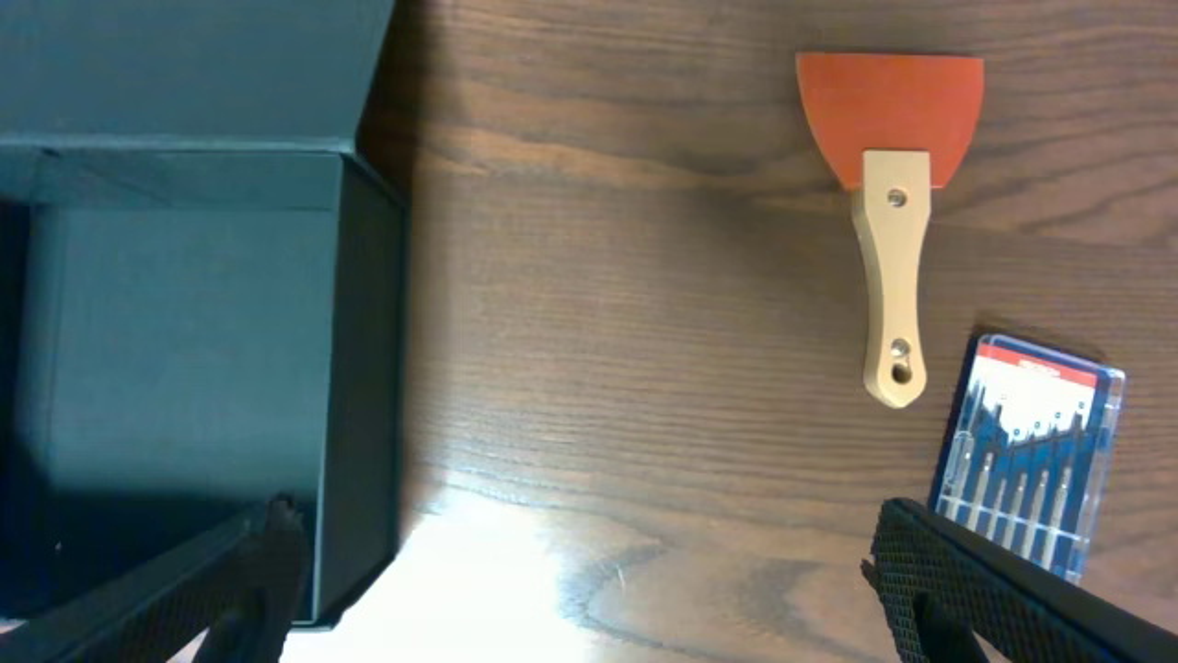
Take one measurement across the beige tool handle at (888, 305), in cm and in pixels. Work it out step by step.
Real size: about 12.6 cm
Opposite edges: (887, 404), (892, 151)
Apparent size = sqrt((892 - 887)^2 + (404 - 151)^2) = 253 px
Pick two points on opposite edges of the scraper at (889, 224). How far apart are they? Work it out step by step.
Real size: about 17.8 cm
Opposite edges: (889, 56), (889, 406)
Apparent size = 406 - 56 = 350 px
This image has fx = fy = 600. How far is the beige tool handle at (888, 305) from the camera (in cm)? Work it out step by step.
Distance = focal length * real size / apparent size = 600 * 12.6 / 253 = 29.9 cm
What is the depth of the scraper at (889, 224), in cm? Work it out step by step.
Distance = focal length * real size / apparent size = 600 * 17.8 / 350 = 30.5 cm
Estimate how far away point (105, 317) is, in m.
0.30
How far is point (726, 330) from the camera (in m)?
0.31
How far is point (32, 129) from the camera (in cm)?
23.1
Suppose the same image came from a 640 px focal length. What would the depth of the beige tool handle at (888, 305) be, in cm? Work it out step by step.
Distance = focal length * real size / apparent size = 640 * 12.6 / 253 = 31.9 cm
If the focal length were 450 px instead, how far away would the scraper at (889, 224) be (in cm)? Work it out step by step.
Distance = focal length * real size / apparent size = 450 * 17.8 / 350 = 22.9 cm
